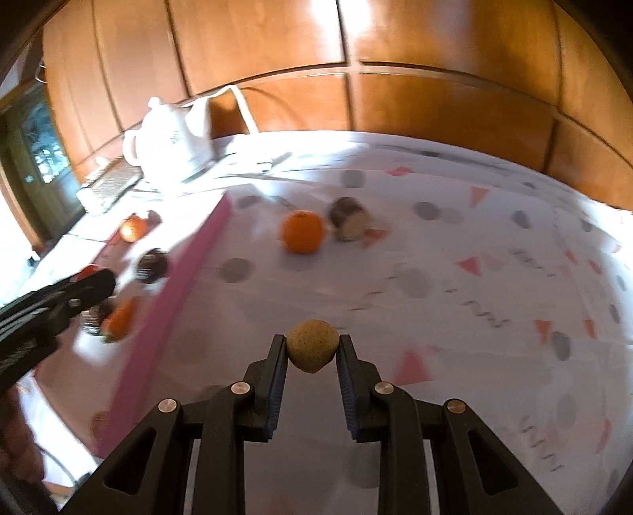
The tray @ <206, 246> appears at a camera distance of 23.3 centimeters.
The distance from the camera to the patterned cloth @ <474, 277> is 18.4 centimeters.
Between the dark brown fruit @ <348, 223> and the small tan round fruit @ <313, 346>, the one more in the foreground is the small tan round fruit.
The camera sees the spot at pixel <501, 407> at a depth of 10.8 centimeters.
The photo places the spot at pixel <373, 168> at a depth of 32.0 centimeters.
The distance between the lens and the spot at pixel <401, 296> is 18.2 centimeters.
